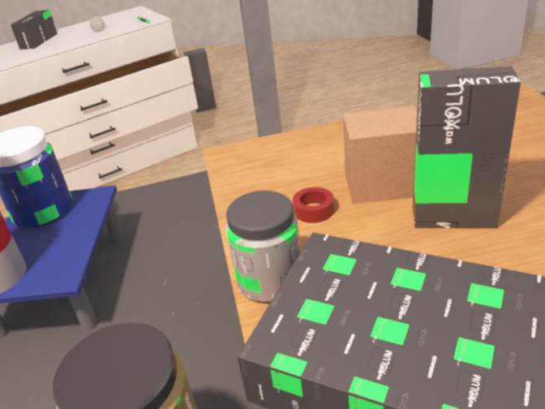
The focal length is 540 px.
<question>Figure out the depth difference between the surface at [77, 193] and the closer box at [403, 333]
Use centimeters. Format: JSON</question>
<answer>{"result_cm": 21.5}</answer>
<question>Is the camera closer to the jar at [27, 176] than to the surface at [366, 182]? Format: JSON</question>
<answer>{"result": true}</answer>
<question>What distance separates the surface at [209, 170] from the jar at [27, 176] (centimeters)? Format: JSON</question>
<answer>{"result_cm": 28.3}</answer>
